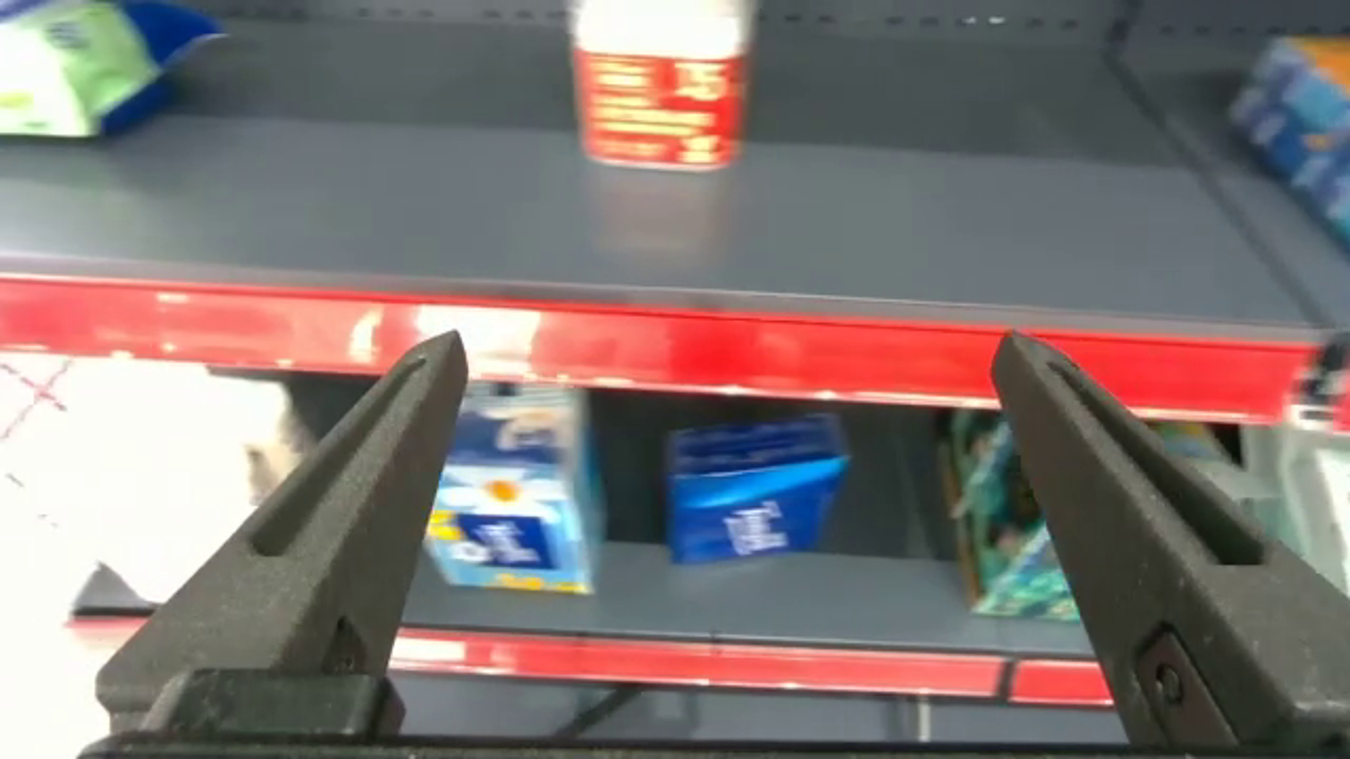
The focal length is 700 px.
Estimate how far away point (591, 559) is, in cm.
65.8
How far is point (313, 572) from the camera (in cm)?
7.7
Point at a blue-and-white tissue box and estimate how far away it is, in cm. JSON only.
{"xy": [517, 513], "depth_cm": 56.9}
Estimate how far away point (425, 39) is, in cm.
51.8
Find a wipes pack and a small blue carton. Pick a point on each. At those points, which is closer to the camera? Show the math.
Wipes pack: at (91, 51), depth ≈ 39.7 cm
Small blue carton: at (756, 473), depth ≈ 58.9 cm
Depths: 39.7 < 58.9
Closer: wipes pack
